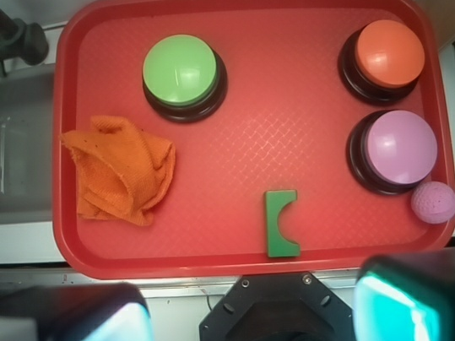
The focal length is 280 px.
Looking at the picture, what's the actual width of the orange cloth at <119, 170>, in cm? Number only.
8.6
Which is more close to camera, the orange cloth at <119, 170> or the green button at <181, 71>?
orange cloth
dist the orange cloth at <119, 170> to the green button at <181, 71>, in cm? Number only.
11.1
